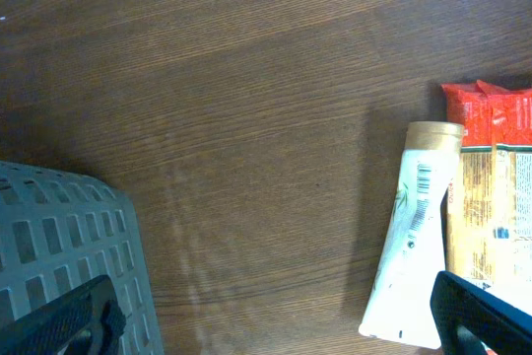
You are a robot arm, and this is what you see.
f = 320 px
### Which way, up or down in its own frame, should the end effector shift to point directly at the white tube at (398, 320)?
down

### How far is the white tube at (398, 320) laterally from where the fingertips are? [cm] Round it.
right 12

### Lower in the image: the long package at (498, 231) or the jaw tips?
the jaw tips

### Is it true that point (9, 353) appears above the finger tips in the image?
no

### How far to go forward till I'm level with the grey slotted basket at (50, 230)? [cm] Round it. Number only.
11

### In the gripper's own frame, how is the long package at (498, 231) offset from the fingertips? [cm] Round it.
right 20, down 10, forward 17

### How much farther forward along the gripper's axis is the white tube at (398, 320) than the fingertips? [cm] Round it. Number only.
15

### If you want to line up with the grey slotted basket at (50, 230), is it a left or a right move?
left

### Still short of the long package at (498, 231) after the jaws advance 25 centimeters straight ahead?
no

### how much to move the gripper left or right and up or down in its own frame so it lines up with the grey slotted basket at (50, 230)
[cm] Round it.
left 16, down 6

